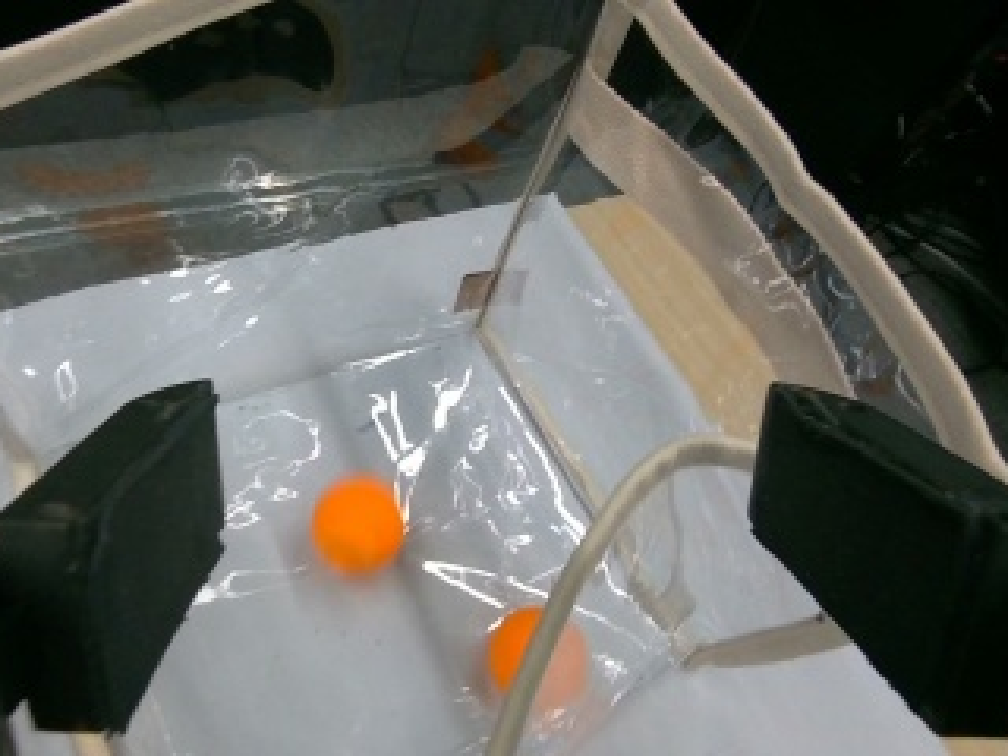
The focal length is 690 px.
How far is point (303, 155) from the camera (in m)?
0.249
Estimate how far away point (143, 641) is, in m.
0.069
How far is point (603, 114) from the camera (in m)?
0.236
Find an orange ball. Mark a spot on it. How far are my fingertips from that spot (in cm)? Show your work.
Where the fingertips would meet: pixel (481, 417), depth ~ 11.2 cm
Orange ball: pixel (357, 515), depth ~ 29.5 cm
Ahead = object depth - fingertip depth = 29.5 - 11.2 = 18.3 cm
Right of the fingertips ~ -3.9 cm
Down from the fingertips ~ 5.3 cm
Total distance = sqrt(ahead**2 + right**2 + down**2) = sqrt(18.3**2 + (-3.9)**2 + 5.3**2) = 19.4 cm
